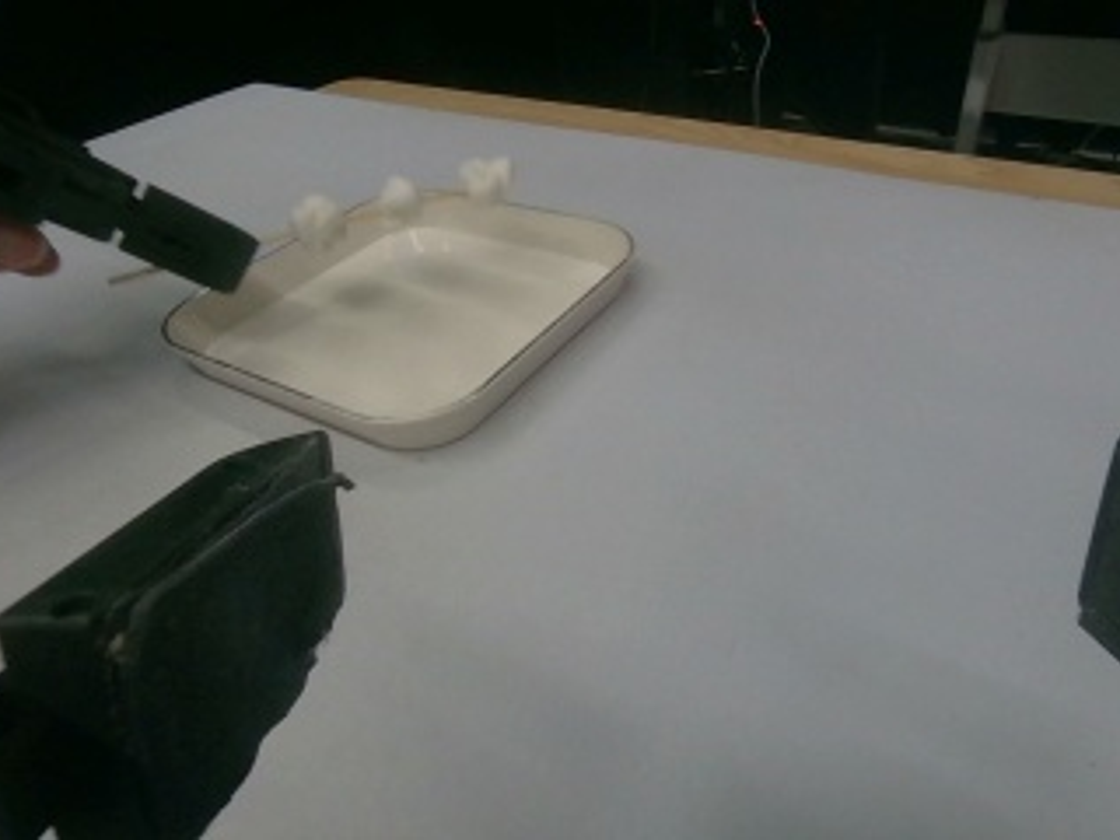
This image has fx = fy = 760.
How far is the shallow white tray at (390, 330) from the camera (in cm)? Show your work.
True span ≈ 15.8 cm
Edges: (259, 398), (606, 224)
Apparent span = sqrt((606 - 259)^2 + (398 - 224)^2) = 388 px
Distance = focal length * true span / apparent span = 760 * 15.8 / 388 = 30.9 cm
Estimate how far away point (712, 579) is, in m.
0.204
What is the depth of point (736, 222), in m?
0.366
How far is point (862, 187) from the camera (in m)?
0.389
